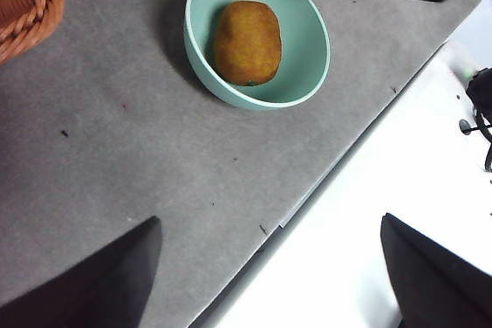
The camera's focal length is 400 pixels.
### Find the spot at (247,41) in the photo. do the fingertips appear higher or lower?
lower

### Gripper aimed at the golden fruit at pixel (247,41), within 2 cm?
no

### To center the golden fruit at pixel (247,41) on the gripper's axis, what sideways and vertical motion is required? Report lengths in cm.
left by 2.1 cm / up by 2.9 cm

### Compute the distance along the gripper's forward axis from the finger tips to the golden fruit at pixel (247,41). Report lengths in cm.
20.1 cm

